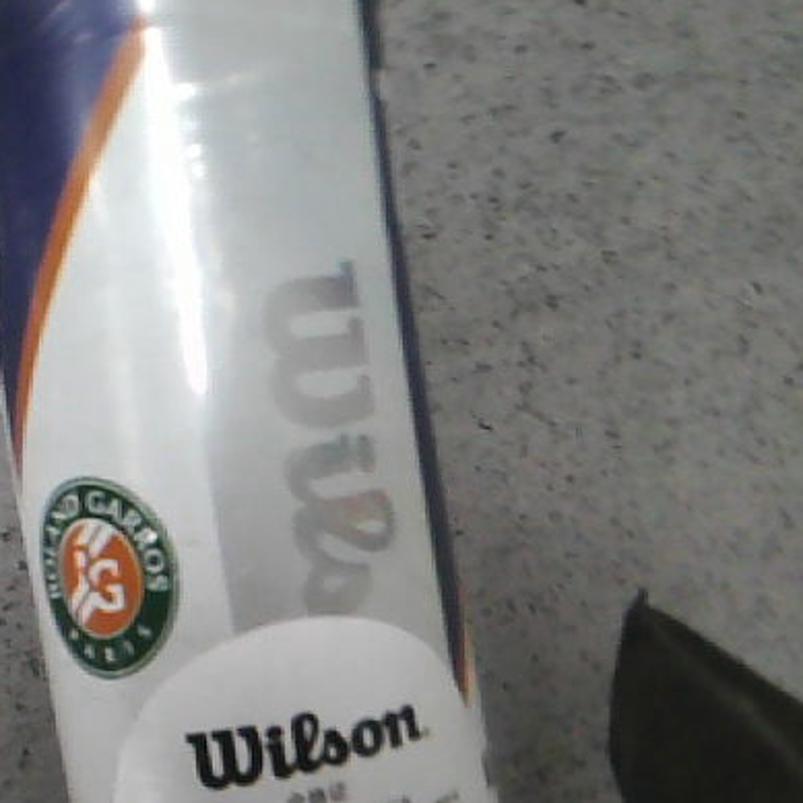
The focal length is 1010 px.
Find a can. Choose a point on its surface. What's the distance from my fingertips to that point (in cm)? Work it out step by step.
Where the fingertips would meet: pixel (277, 698), depth ≈ 11.7 cm
Can: pixel (254, 649), depth ≈ 14.7 cm
Ahead = object depth - fingertip depth = 14.7 - 11.7 = 3.0 cm
Right of the fingertips ≈ -0.3 cm
Down from the fingertips ≈ 0.1 cm
Total distance = √(ahead² + right² + down²) = √(3.0² + (-0.3)² + 0.1²) = 3.0 cm
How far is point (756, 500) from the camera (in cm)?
24.6
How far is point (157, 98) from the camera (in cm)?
14.4
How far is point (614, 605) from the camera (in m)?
0.24
